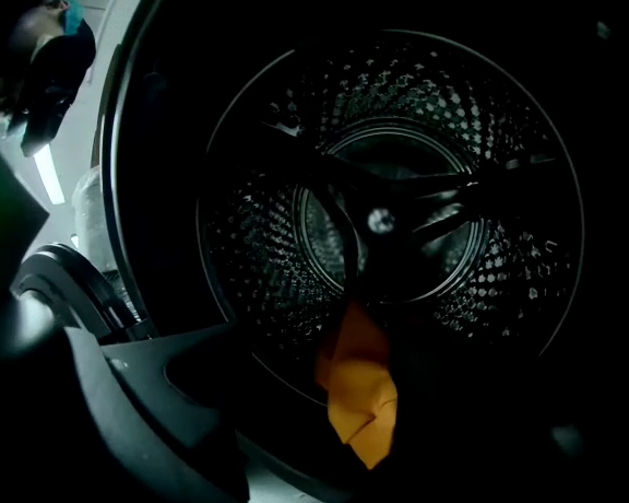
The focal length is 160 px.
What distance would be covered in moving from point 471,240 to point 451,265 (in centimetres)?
8.1

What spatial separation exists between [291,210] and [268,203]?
0.092 meters

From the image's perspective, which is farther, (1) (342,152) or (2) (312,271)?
(2) (312,271)

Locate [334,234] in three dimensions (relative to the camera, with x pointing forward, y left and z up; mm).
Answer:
(492, -61, 51)

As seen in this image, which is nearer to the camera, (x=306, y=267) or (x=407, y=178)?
(x=407, y=178)

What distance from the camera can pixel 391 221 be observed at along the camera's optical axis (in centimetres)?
42.2

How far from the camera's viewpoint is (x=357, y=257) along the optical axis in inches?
17.74

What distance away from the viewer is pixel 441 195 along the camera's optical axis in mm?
322

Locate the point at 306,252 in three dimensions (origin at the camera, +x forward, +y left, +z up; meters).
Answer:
(0.542, 0.027, -0.002)

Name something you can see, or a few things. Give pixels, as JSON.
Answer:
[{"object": "orange cloth", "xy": [357, 390]}]

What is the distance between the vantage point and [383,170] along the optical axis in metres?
0.368

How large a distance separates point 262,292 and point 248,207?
0.200 meters

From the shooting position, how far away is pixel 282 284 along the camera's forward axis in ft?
1.419

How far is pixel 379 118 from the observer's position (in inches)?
12.41

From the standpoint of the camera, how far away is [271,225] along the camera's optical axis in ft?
1.406

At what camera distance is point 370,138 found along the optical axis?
1.190 ft

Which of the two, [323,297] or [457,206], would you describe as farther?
[323,297]

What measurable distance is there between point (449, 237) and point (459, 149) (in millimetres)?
215
